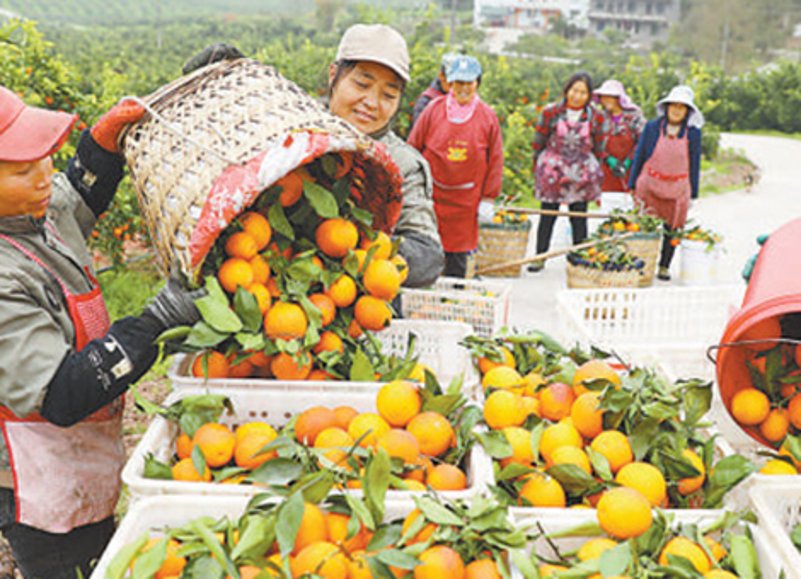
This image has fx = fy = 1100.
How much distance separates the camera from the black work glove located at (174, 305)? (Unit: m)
Maybe 1.946 metres.
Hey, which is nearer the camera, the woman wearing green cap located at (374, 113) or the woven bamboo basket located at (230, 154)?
The woven bamboo basket is the nearer one.
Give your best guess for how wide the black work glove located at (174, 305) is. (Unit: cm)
8.1 centimetres
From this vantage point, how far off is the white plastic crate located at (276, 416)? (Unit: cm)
206.9 centimetres or so.
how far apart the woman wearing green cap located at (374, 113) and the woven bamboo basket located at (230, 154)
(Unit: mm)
approx 771 millimetres
